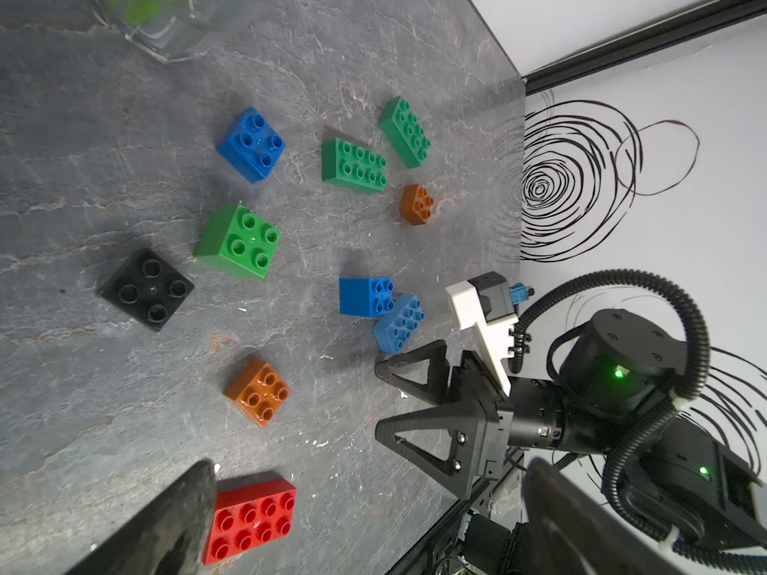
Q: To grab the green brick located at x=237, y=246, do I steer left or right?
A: left
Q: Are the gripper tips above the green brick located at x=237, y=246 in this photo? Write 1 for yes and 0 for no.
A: 0
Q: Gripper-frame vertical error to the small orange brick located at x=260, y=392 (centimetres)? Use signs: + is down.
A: 7.1
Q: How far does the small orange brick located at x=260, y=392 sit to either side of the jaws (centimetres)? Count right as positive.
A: -7.4
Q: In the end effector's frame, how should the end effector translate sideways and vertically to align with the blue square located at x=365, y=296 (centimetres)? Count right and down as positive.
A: (-0.1, 4.2)
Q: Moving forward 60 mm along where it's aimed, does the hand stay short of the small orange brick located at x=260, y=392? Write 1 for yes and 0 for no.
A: 1
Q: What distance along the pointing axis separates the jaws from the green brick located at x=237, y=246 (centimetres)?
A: 11.7
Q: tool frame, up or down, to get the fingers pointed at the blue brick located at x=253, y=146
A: up
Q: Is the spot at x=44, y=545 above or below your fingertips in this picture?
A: below
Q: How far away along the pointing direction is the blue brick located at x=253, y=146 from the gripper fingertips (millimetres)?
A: 169
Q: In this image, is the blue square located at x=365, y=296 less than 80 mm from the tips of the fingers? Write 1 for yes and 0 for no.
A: 0
